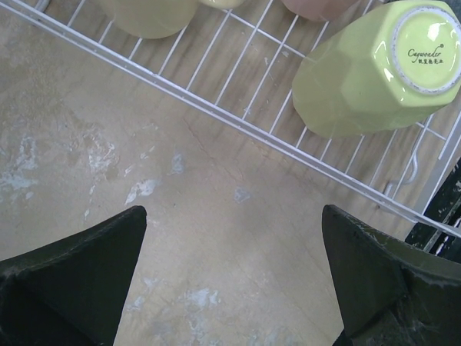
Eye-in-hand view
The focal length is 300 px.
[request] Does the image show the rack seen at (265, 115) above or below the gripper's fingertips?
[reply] The rack seen at (265, 115) appears above the gripper's fingertips in the image.
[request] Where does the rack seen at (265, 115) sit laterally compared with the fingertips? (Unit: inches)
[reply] I'd say 1.0 in right.
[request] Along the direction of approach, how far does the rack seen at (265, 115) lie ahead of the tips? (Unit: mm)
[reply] 161 mm along the approach axis.
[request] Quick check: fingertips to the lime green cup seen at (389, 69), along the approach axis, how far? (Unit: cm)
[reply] It's 6.2 cm.
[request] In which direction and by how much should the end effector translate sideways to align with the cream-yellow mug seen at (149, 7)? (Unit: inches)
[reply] 2.5 in left, approximately.
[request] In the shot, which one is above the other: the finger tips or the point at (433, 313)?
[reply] In the shot, the finger tips are above the point at (433, 313).
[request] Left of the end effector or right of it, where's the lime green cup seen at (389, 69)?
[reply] Easy: right.
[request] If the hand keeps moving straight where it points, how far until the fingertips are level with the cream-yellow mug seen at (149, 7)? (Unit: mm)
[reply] 144 mm from the fingertips.
